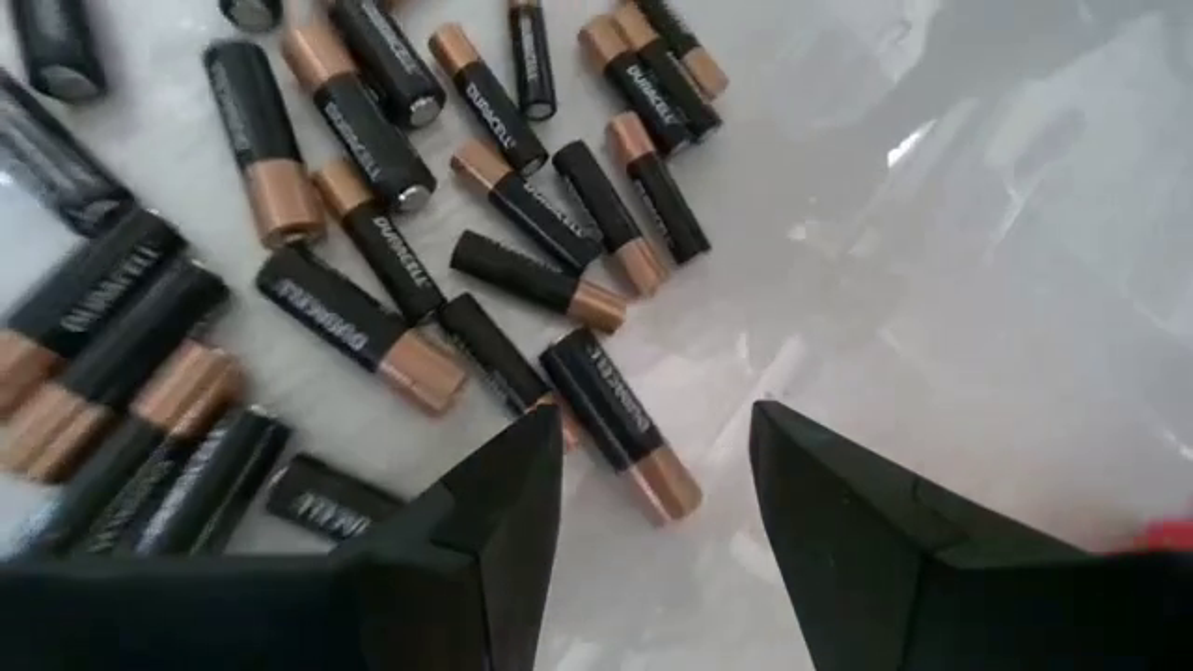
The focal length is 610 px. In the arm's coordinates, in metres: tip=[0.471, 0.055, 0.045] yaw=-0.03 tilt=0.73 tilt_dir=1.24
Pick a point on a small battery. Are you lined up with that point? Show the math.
Small battery: at (321, 500)
Going straight down, the gripper lands at: (606, 454)
Offset right in the picture ~ -0.058 m
Offset up in the picture ~ -0.012 m
Picture right, in the arm's axes = (cos(yaw), sin(yaw)) = (cos(-0.03), sin(-0.03)) = (1.000, -0.030)
Picture up, in the arm's axes = (-sin(yaw), cos(yaw)) = (0.030, 1.000)
Move = offset right * picture right + offset up * picture up = -0.058 * (1.000, -0.030) + (-0.012) * (0.030, 1.000) = (-0.058, -0.010) m
Target = tip + move = (0.471, 0.055) + (-0.058, -0.010) = (0.413, 0.045) m
Distance to move = sqrt((-0.058)**2 + (-0.010)**2) = 0.059 m
Lined up (within 0.02 m)? 0.059 >= 0.02, so no
